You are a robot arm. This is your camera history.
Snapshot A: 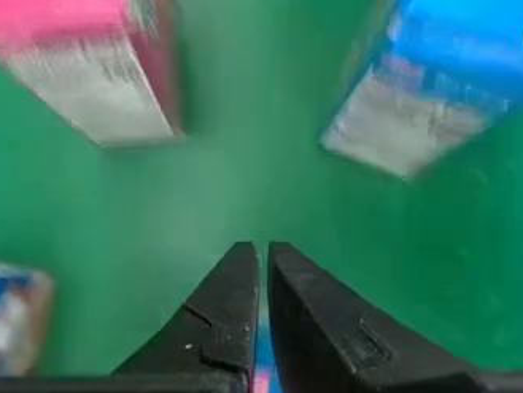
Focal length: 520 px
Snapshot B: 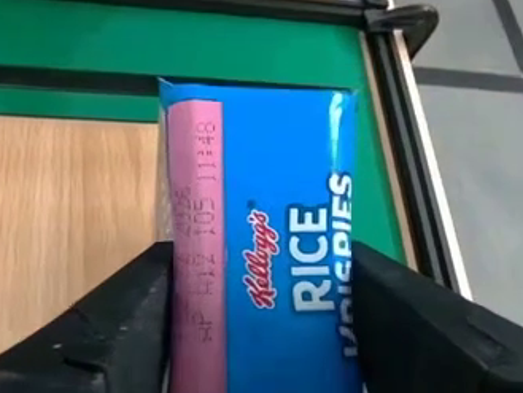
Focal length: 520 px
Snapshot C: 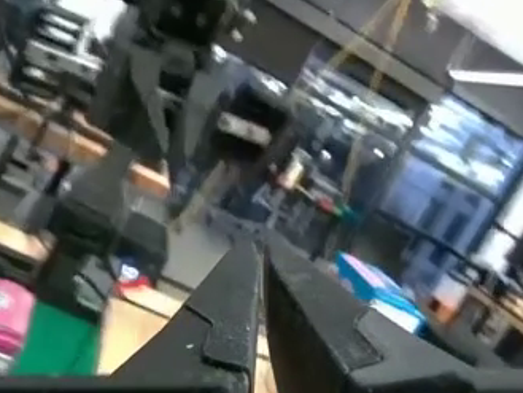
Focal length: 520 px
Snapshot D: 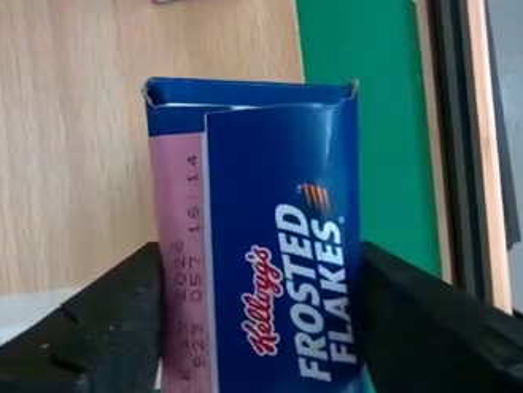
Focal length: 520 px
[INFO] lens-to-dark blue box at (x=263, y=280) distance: 9.1 centimeters
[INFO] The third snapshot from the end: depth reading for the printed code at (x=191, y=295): 9.1 centimeters
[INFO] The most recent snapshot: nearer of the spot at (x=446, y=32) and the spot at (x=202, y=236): The spot at (x=202, y=236)
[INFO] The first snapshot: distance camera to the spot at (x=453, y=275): 23.6 centimeters
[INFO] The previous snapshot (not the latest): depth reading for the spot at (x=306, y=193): 466.6 centimeters
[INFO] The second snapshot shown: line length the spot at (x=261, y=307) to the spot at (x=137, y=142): 16.5 centimeters
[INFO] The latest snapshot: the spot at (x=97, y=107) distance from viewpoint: 21.3 centimeters
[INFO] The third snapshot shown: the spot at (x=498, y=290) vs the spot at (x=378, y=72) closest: The spot at (x=498, y=290)
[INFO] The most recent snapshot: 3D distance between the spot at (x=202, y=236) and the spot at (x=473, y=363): 4.6 centimeters
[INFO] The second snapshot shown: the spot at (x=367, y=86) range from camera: 48.8 centimeters
